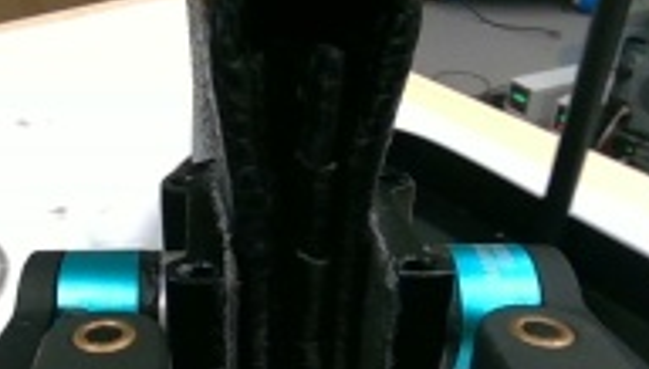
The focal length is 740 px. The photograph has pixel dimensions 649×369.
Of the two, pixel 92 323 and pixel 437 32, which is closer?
pixel 92 323

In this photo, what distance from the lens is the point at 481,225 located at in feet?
1.235

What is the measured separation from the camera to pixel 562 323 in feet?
0.264

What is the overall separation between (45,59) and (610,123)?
1.362 meters

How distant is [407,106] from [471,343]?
43.8cm

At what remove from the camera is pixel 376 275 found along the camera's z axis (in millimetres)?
87

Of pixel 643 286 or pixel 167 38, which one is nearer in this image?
pixel 643 286

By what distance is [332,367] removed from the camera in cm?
9.1

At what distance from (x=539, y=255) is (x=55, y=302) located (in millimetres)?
59

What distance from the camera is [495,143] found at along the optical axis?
1.580 feet

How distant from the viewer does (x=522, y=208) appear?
356 mm

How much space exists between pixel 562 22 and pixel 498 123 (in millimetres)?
2633

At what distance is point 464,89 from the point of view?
7.795 feet

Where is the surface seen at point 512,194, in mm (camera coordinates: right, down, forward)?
(86, 6, 359)

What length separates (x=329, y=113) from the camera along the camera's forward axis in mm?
81

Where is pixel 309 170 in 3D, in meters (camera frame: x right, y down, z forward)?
(-0.002, -0.001, 0.083)

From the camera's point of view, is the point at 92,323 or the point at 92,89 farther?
the point at 92,89

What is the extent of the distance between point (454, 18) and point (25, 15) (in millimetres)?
1674

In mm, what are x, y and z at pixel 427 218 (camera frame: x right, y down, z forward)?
(51, 18, 384)

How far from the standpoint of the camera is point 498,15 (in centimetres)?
302.9

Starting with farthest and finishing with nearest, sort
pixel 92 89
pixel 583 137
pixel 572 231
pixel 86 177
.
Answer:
1. pixel 92 89
2. pixel 86 177
3. pixel 572 231
4. pixel 583 137

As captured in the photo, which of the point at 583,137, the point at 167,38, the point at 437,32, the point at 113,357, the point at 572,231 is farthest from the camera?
the point at 437,32

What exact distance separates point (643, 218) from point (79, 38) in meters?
0.448
